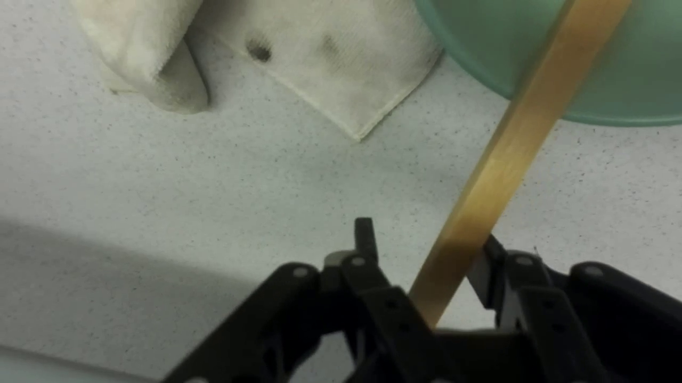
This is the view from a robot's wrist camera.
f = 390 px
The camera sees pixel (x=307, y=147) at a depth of 27 cm.
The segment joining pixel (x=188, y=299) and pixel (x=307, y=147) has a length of 24 cm.
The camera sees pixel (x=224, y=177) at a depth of 30 cm.
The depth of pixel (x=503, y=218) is 29 cm.
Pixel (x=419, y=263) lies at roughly 35 cm from the camera.
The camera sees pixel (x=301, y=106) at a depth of 24 cm.
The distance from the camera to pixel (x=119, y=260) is 40 cm.
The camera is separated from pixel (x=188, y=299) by 41 cm.
